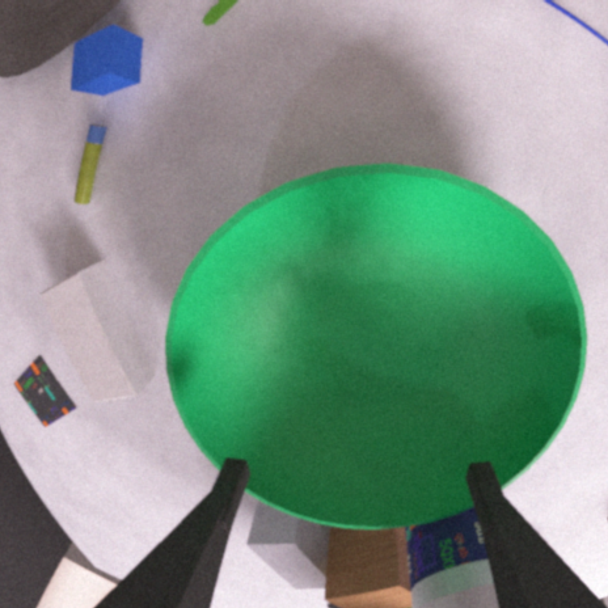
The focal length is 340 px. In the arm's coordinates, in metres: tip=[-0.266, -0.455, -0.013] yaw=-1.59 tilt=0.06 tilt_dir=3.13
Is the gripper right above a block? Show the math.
Block: pixel (290, 547)
Going straight down, the gripper lands at: (359, 386)
Error right in the picture ~ -0.045 m
Error up in the picture ~ -0.117 m
Picture right, in the arm's axes = (cos(yaw), sin(yaw)) = (cos(-1.59), sin(-1.59)) = (-0.019, -1.000)
Picture up, in the arm's axes = (-sin(yaw), cos(yaw)) = (1.000, -0.019)
Move = error right * picture right + error up * picture up = -0.045 * (-0.019, -1.000) + (-0.117) * (1.000, -0.019) = (-0.116, 0.047) m
New position = tip + move = (-0.266, -0.455) + (-0.116, 0.047) = (-0.382, -0.408) m
Length of the move = sqrt((-0.116)**2 + 0.047**2) = 0.125 m
Lined up (within 0.02 m)? 0.125 >= 0.02, so no
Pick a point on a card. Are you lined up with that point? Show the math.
Card: pixel (43, 392)
Going straight down, the gripper lands at: (359, 386)
Error right in the picture ~ -0.272 m
Error up in the picture ~ -0.037 m
Picture right, in the arm's axes = (cos(yaw), sin(yaw)) = (cos(-1.59), sin(-1.59)) = (-0.019, -1.000)
Picture up, in the arm's axes = (-sin(yaw), cos(yaw)) = (1.000, -0.019)
Move = error right * picture right + error up * picture up = -0.272 * (-0.019, -1.000) + (-0.037) * (1.000, -0.019) = (-0.032, 0.273) m
New position = tip + move = (-0.266, -0.455) + (-0.032, 0.273) = (-0.298, -0.182) m
Length of the move = sqrt((-0.032)**2 + 0.273**2) = 0.275 m
Lined up (within 0.02 m)? 0.275 >= 0.02, so no
